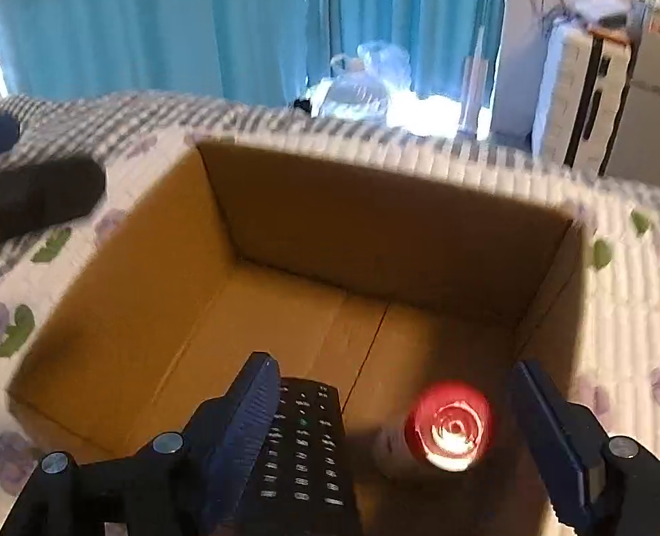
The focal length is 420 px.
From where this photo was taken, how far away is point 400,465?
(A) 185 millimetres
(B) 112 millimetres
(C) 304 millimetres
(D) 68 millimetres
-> (A) 185 millimetres
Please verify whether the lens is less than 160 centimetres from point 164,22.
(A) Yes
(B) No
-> (A) Yes
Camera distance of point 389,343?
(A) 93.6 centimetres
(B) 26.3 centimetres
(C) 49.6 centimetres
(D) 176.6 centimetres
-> (B) 26.3 centimetres
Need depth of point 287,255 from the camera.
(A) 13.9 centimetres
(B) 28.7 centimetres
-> (B) 28.7 centimetres
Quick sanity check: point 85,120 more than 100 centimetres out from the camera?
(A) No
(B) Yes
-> (A) No
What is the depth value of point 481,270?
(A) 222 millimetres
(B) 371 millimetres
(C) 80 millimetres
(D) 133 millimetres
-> (A) 222 millimetres
